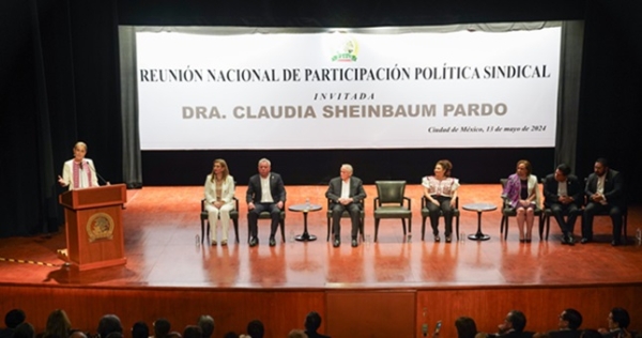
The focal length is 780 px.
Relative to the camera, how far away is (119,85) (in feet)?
37.5

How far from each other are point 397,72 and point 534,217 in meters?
3.19

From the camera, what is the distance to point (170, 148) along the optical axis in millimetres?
11789

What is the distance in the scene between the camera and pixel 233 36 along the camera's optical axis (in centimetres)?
1135

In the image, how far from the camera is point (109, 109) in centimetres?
1153

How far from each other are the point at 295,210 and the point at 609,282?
3328mm

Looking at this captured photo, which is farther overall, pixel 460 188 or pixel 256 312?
pixel 460 188

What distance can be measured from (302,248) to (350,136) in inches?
136

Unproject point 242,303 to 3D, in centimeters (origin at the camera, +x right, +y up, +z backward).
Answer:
(-72, -122, -708)

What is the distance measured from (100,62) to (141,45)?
65 cm

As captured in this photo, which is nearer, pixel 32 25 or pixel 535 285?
pixel 535 285

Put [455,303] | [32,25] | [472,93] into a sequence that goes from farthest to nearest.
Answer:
[472,93] > [32,25] > [455,303]

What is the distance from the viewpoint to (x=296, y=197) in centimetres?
1127

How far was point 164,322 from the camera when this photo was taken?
5535mm

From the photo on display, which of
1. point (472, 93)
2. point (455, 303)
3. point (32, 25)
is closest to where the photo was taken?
point (455, 303)

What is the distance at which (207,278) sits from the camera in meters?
7.45

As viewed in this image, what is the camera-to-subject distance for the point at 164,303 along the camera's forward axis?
7117mm

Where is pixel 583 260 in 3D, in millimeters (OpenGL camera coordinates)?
(2716, -946, -8039)

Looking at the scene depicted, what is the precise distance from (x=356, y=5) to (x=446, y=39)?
4.94 feet

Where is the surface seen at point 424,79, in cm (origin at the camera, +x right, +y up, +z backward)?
(153, 132, -1149)

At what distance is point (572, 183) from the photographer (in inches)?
346

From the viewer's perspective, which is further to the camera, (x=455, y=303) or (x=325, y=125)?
(x=325, y=125)

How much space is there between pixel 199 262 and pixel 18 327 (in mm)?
2796
